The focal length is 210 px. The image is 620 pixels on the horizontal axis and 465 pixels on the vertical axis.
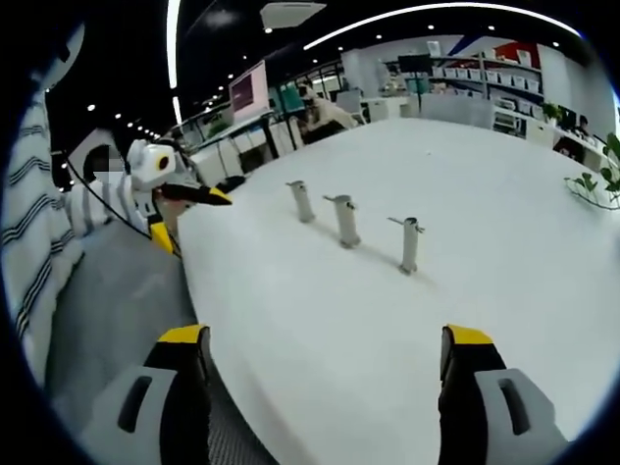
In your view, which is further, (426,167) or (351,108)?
(351,108)

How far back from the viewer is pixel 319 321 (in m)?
0.185

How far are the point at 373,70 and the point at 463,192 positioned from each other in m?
5.820

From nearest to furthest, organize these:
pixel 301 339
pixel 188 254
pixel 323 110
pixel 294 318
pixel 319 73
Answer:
1. pixel 301 339
2. pixel 294 318
3. pixel 188 254
4. pixel 323 110
5. pixel 319 73

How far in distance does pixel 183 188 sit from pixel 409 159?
48.9cm

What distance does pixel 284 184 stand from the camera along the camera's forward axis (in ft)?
1.613

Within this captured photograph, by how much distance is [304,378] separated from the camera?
5.57 inches

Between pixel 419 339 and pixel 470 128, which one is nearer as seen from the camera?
pixel 419 339

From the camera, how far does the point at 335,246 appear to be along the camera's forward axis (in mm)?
265

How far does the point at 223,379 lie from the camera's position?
0.151 m

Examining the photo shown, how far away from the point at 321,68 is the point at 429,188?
6.185 meters

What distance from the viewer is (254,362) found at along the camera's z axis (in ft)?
0.533

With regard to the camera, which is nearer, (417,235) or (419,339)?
(419,339)

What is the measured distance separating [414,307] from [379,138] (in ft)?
2.115

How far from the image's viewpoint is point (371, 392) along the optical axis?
0.385 feet

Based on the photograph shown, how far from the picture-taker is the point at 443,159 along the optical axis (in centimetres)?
40.6

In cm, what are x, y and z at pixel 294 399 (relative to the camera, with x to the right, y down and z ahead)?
(-1.4, 13.4, 12.7)

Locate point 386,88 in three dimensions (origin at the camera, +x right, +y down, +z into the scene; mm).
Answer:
(1811, -3554, 3955)

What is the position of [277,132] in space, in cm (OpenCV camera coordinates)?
(-35.5, -105.1, 200.0)

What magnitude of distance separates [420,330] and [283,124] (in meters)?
2.238

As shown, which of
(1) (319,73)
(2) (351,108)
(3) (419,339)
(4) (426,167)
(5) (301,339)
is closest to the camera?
(3) (419,339)

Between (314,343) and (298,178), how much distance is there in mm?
413

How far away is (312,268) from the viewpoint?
0.802 feet
